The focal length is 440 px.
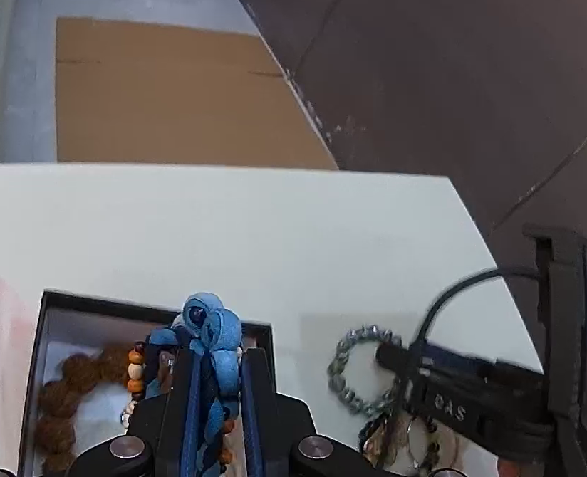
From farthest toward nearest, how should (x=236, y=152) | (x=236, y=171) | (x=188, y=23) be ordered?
1. (x=188, y=23)
2. (x=236, y=152)
3. (x=236, y=171)

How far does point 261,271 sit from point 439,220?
213 millimetres

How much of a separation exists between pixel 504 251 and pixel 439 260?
1.534ft

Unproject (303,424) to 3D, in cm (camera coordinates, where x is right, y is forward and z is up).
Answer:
(0.3, 9.0, -4.0)

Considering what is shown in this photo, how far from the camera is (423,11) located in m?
0.862

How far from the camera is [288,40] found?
1.293 m

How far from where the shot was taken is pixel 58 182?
25.4 centimetres

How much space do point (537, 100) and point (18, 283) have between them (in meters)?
0.809

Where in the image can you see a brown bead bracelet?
[61, 395]

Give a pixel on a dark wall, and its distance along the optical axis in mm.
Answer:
(535,3), 640 mm

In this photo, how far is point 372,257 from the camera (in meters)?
0.348

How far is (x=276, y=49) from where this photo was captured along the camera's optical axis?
1350mm

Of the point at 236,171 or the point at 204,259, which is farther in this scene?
the point at 236,171

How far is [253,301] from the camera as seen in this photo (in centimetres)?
27.5

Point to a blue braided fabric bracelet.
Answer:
(211, 324)

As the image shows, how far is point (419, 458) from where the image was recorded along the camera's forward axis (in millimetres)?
265

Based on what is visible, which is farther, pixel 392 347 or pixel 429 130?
pixel 429 130

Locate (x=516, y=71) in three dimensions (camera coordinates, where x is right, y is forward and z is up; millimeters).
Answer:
(428, 704, 306)

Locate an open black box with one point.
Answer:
[50,324]

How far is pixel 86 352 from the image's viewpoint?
0.636 feet

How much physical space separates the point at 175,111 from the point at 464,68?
67.2cm
